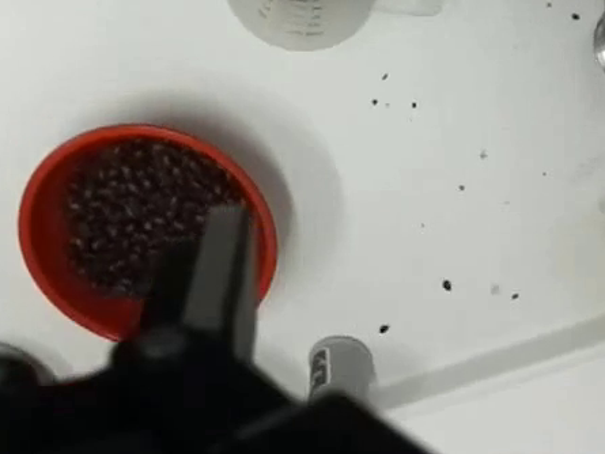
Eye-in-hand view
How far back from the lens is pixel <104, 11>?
Approx. 60 cm
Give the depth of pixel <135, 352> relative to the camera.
Approx. 12 cm
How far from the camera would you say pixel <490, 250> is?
Approx. 68 cm
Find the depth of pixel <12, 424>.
Approx. 10 cm
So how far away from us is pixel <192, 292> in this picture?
Approx. 13 cm
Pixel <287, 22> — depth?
Approx. 57 cm
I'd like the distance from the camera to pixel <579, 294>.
Approx. 70 cm
